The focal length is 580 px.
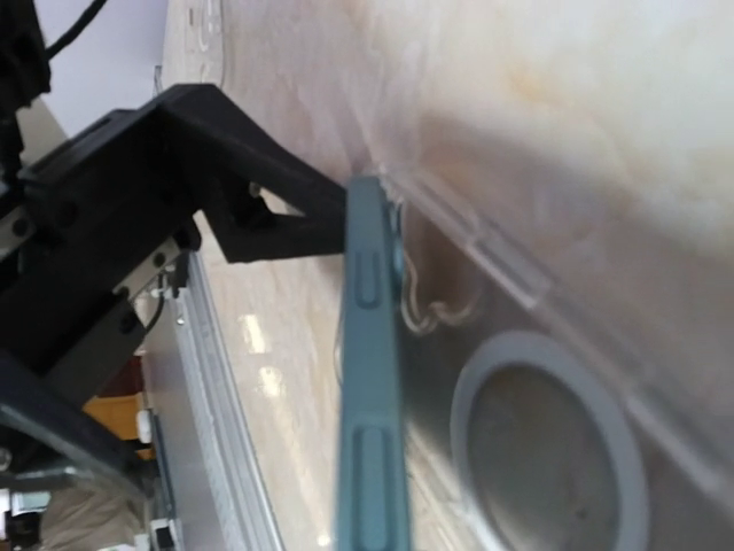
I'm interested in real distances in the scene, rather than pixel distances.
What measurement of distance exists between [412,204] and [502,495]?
0.073m

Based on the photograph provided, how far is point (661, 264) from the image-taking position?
8.3 cm

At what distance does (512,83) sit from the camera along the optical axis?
0.112 meters

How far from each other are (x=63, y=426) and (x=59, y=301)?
0.245 ft

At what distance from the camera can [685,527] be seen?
79 mm

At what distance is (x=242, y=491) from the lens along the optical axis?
0.346 metres

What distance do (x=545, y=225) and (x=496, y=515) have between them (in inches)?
2.55

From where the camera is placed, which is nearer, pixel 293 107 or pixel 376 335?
pixel 376 335

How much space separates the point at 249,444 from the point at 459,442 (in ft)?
0.703

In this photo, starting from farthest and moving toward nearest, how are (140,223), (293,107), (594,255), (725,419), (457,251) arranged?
(293,107) → (140,223) → (457,251) → (594,255) → (725,419)

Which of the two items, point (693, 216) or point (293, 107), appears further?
point (293, 107)

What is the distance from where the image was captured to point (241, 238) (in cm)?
20.7

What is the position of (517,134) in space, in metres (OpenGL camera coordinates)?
(0.031, 0.028, -0.112)

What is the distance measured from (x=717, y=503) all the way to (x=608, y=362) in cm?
2.9

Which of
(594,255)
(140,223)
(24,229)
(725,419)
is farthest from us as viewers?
(140,223)

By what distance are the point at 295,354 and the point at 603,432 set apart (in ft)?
0.527

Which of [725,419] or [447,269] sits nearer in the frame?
[725,419]

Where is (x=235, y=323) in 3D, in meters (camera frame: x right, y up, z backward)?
(-0.073, -0.027, -0.334)

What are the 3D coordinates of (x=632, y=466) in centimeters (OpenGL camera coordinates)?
(4.5, -3.1, -8.8)

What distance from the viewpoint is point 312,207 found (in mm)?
171

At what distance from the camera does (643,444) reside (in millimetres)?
86

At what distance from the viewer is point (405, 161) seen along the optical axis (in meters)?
0.151

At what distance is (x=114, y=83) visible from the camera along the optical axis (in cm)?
65.7
